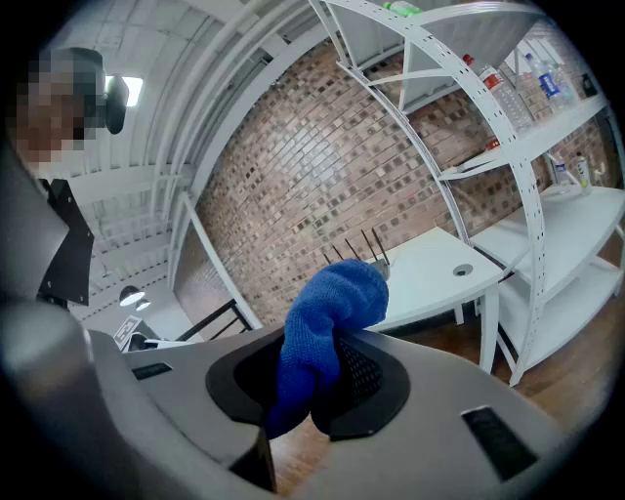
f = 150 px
[request] Give a pixel on the blue cloth, and its distance along the optical axis in metres.
[reply] [321, 332], 0.08 m
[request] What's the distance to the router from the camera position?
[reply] There isn't a router in this view.
